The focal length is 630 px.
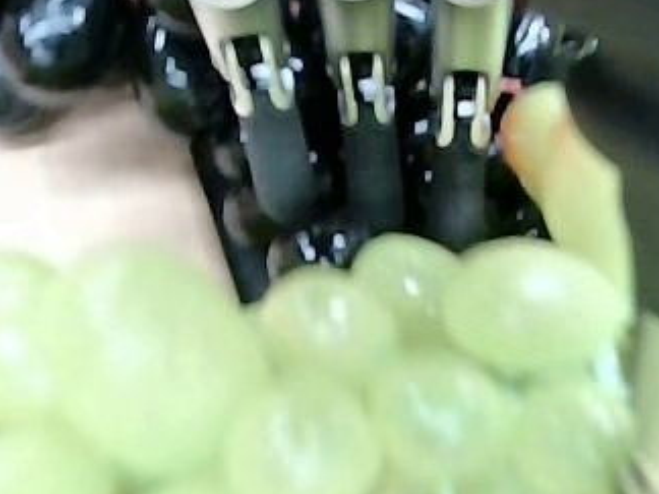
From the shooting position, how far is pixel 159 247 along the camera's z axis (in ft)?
0.451

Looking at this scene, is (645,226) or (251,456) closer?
(645,226)

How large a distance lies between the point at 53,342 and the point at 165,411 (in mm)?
19

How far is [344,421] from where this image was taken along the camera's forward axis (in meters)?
0.092

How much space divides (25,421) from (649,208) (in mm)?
85

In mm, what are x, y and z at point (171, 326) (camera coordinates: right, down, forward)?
(-22, 12, 96)

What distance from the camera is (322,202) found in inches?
5.03

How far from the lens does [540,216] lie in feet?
0.400

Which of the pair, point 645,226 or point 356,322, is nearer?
point 645,226

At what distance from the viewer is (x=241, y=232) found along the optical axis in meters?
0.136

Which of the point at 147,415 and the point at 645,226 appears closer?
the point at 645,226

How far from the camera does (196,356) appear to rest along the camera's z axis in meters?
0.095

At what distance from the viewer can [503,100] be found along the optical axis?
0.127 m

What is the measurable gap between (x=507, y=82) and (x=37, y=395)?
99 mm

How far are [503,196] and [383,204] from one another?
25 mm

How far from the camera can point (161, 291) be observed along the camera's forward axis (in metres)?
0.098

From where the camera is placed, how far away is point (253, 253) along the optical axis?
136mm

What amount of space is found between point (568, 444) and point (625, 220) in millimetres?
42

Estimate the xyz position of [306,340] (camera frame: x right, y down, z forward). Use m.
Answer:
(-0.004, 0.015, 0.101)

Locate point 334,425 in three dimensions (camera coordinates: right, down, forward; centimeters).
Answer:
(0.1, 2.6, 9.1)
